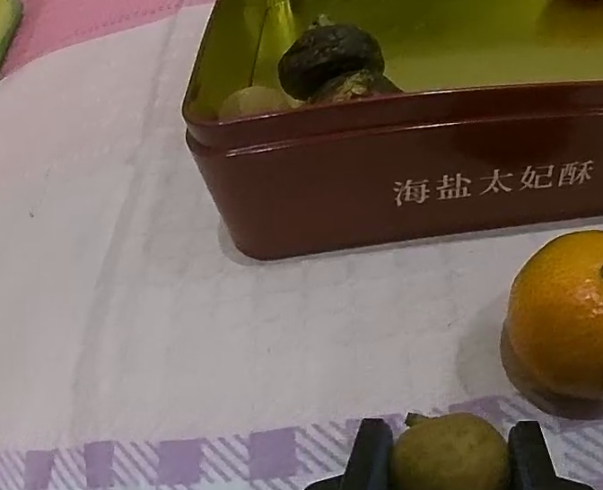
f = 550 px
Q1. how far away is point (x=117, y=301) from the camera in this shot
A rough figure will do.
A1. Around 7 inches.

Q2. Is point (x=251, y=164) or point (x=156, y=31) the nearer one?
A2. Point (x=251, y=164).

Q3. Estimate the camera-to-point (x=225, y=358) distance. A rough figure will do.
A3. Around 6 inches.

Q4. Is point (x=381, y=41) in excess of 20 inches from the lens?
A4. No.

